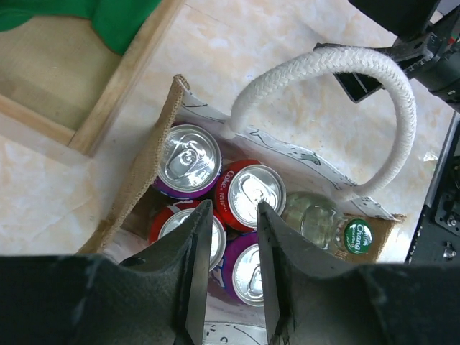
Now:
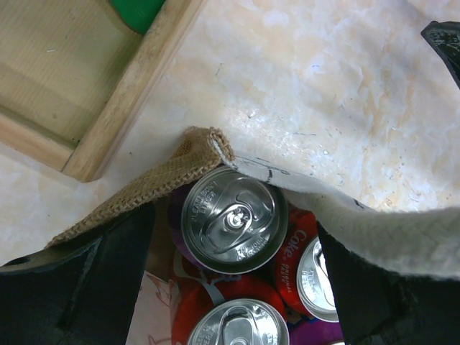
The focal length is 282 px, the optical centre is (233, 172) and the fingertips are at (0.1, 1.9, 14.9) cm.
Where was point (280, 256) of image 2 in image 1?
[218, 188]
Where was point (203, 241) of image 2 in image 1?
[167, 172]
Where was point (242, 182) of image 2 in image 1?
[191, 136]
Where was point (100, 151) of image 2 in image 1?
[95, 132]
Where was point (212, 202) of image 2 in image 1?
[172, 148]
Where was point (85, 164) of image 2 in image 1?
[84, 141]
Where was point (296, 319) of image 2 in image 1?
[233, 237]
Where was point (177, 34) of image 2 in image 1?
[146, 54]
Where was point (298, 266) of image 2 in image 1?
[230, 192]
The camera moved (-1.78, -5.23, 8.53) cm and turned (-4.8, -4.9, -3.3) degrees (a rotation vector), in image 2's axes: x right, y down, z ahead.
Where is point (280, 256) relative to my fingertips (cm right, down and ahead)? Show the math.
In image 1: (218, 188)
Lens distortion: small
With the camera's turn undone = (218, 188) rotated by (4.8, 4.9, 3.3) degrees = (242, 164)
Disparity in y = 164 - 256 = -92 px
Pixels from centre = 164 - 172 = -8 px
Depth = (focal length * move down - pixels from centre * move ahead) / disparity = (282 * (-5.23) - (-8) * 8.53) / (-92) = (-1474.86 - (-68.24)) / (-92) = -1406.62 / (-92) = 15.3 cm
Right of the camera = (x - centre x) * depth / focal length = (280 - 233) * 15.3 / 282 = 2.6 cm
Down from the camera = (y - centre y) * depth / focal length = (256 - 172) * 15.3 / 282 = 4.6 cm
From the fingertips = (right, down, depth) - fingertips = (2.6, 4.6, 15.3) - (0.1, 1.9, 14.9) = (2.5, 2.7, 0.4) cm
Between the fingers? no
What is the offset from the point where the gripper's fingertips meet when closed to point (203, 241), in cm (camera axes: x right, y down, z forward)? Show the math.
In image 1: (167, 172)
Lens distortion: small
With the camera's turn undone = (167, 172) rotated by (4.8, 4.9, 3.3) degrees = (193, 145)
Disparity in y = 145 - 241 = -96 px
Pixels from centre = 145 - 172 = -27 px
Depth = (focal length * move down - pixels from centre * move ahead) / disparity = (282 * (-5.23) - (-27) * 8.53) / (-96) = (-1474.86 - (-230.31)) / (-96) = -1244.55 / (-96) = 13.0 cm
Right of the camera = (x - centre x) * depth / focal length = (203 - 233) * 13.0 / 282 = -1.4 cm
Down from the camera = (y - centre y) * depth / focal length = (241 - 172) * 13.0 / 282 = 3.2 cm
From the fingertips = (right, down, depth) - fingertips = (-1.4, 3.2, 13.0) - (0.1, 1.9, 14.9) = (-1.5, 1.3, -1.9) cm
Between the fingers? yes
